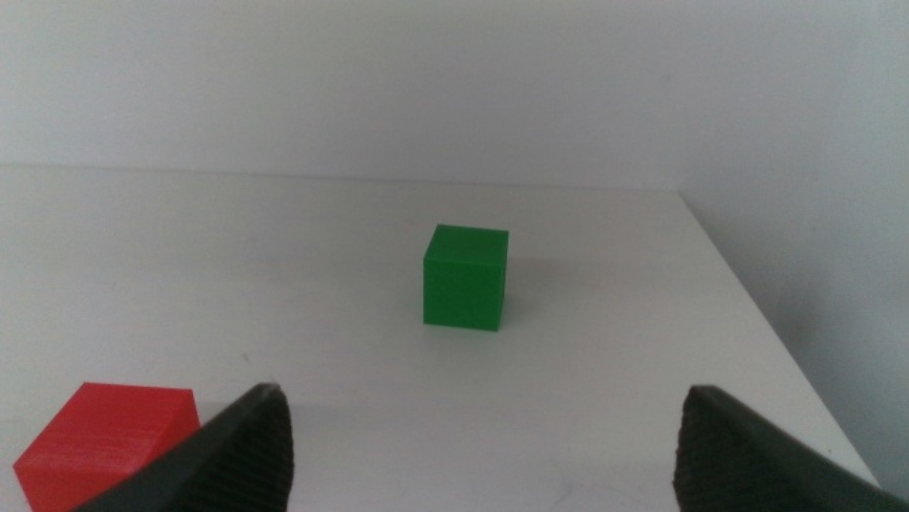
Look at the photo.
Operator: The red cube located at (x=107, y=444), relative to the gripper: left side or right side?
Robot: Left!
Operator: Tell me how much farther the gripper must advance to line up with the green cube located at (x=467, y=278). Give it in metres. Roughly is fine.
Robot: Roughly 0.28 m ahead of the tips.
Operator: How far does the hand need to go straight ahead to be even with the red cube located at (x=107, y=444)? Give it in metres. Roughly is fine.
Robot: 0.12 m.
